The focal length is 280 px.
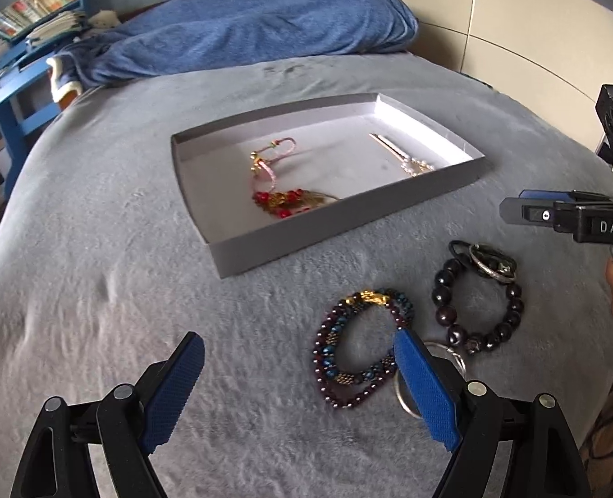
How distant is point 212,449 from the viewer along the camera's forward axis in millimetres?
109

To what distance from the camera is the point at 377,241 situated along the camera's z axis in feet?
0.674

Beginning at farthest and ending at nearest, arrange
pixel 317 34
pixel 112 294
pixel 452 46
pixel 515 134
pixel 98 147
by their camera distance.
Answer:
pixel 452 46 > pixel 317 34 > pixel 515 134 > pixel 98 147 > pixel 112 294

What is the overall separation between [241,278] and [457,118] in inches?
18.47

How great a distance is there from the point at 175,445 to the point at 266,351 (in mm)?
77

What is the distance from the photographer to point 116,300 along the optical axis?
168 mm

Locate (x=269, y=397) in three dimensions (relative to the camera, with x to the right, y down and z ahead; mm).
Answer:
(-19, 78, 131)

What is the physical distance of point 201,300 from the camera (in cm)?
17.1

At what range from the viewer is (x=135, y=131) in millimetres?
371

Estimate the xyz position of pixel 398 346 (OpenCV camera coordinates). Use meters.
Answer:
(0.039, 0.041, 0.107)

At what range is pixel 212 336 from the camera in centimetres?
15.4

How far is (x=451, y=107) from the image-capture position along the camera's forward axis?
0.452 meters

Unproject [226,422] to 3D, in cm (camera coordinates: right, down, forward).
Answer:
(-4.2, 9.0, 12.0)

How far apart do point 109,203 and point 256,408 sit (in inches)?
10.03

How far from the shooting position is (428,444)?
0.109 m

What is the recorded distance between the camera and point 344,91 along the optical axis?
1.539 ft

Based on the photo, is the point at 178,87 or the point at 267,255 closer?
the point at 267,255

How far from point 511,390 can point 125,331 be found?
256 mm

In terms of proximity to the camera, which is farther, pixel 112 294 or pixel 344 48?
pixel 344 48

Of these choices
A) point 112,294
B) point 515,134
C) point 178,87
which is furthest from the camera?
point 178,87

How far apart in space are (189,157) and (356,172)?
0.185 m

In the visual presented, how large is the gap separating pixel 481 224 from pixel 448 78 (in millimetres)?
721

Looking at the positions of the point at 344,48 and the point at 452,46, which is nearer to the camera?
the point at 344,48
